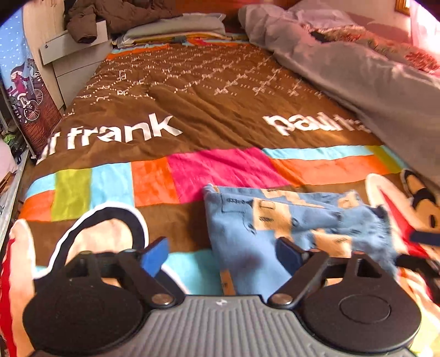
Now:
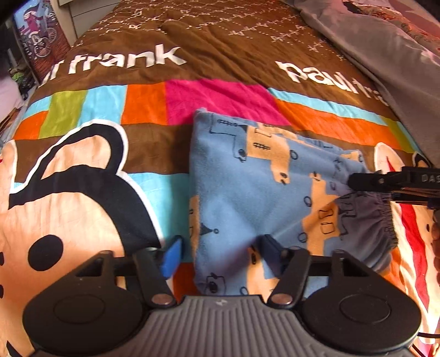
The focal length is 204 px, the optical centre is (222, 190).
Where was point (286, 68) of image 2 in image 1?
[274, 122]
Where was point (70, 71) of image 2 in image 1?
[69, 146]
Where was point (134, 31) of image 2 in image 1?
[123, 99]
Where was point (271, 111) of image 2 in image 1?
[270, 174]
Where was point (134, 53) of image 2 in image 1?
[129, 125]
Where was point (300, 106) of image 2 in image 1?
[294, 161]
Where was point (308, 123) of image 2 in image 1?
[304, 176]
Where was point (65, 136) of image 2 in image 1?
[79, 219]
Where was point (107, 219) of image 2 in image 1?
hidden
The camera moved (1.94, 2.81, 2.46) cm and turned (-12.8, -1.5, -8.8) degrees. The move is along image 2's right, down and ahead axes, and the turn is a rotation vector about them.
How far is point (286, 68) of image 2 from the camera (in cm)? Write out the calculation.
In image 1: (274, 122)
Lens distortion: too large to triangulate
Depth by eye ≈ 31.2 cm
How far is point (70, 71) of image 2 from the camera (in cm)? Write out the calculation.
In image 1: (69, 146)
Lens distortion: too large to triangulate
Depth by eye ≈ 22.6 cm
